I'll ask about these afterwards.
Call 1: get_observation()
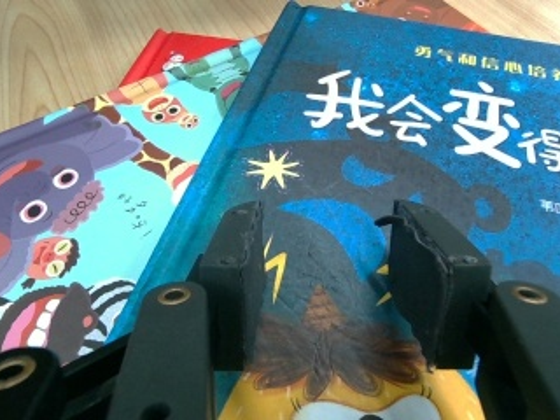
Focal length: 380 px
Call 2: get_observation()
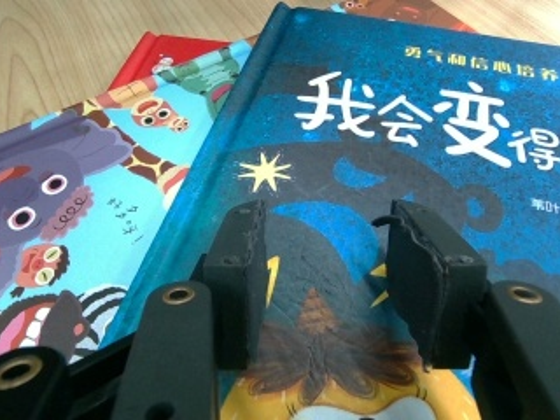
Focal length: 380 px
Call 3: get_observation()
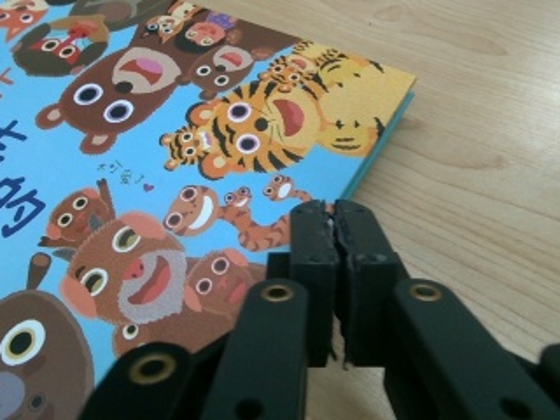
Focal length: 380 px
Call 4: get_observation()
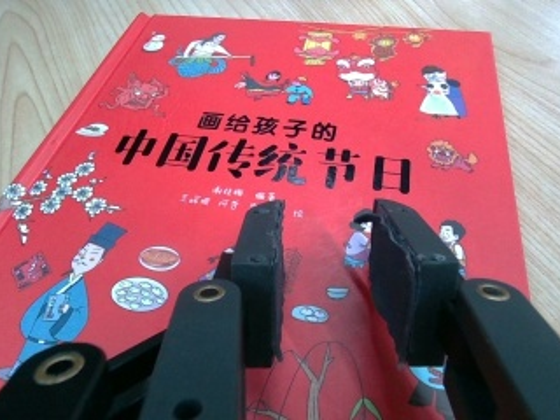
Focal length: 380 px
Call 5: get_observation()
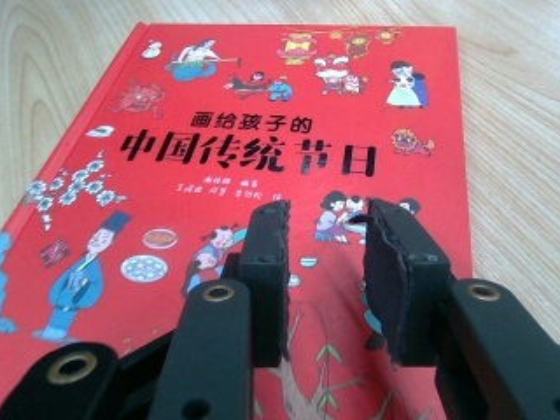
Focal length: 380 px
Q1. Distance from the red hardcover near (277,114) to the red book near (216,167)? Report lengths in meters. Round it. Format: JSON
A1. {"estimate_m": 0.04}

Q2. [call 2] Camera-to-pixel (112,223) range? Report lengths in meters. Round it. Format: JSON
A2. {"estimate_m": 0.13}

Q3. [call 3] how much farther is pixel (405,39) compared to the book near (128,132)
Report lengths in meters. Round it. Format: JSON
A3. {"estimate_m": 0.04}

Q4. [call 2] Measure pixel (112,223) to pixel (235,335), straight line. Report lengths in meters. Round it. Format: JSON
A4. {"estimate_m": 0.08}

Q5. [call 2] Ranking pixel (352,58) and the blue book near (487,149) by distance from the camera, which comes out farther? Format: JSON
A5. {"estimate": "pixel (352,58)"}

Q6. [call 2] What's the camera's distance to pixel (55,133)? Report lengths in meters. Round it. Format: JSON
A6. {"estimate_m": 0.15}

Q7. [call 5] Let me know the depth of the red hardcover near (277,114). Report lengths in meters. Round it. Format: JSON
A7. {"estimate_m": 0.17}

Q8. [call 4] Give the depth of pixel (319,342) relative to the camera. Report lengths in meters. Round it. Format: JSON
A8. {"estimate_m": 0.10}

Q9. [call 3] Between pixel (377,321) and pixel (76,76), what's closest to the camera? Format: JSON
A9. {"estimate": "pixel (377,321)"}

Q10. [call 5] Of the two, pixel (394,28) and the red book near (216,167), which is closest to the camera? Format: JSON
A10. {"estimate": "red book near (216,167)"}

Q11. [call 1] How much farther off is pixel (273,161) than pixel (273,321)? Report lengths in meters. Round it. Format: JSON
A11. {"estimate_m": 0.03}

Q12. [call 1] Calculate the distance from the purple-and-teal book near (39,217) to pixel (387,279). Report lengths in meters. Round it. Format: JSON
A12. {"estimate_m": 0.12}

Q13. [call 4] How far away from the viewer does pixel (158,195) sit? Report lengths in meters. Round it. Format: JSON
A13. {"estimate_m": 0.13}

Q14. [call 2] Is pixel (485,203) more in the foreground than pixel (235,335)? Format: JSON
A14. {"estimate": false}

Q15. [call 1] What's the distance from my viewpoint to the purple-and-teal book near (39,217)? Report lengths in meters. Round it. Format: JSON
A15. {"estimate_m": 0.13}

